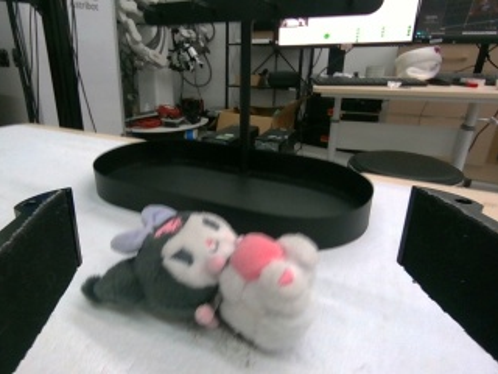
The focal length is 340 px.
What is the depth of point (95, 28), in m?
2.252
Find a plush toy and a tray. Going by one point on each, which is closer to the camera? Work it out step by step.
Plush toy: pixel (266, 273), depth: about 16.0 cm
Tray: pixel (279, 194), depth: about 36.2 cm
Comparison: 16.0 < 36.2
Closer: plush toy
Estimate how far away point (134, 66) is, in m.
2.955
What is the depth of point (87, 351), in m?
0.180
